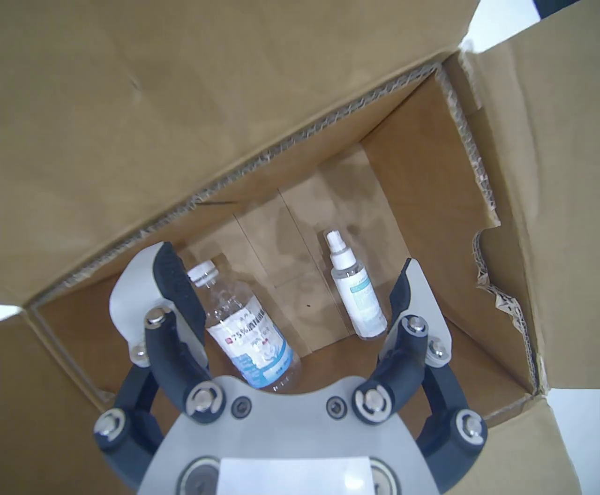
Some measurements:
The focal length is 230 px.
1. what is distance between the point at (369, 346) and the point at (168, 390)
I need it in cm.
26.4 centimeters.
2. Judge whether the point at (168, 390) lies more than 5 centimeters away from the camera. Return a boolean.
True
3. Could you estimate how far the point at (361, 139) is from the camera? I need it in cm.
24.0 centimeters.
